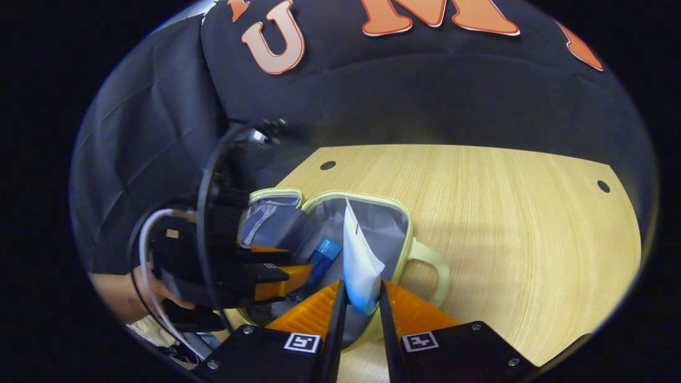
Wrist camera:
viewer distance to the white tube at (357, 266) (millimetres)	116
the table at (505, 228) distance to camera (millimetres)	250
shallower of the spot at pixel (315, 75) and the spot at pixel (391, 309)	spot at pixel (391, 309)
camera depth of the spot at pixel (362, 202) (millimetres)	336
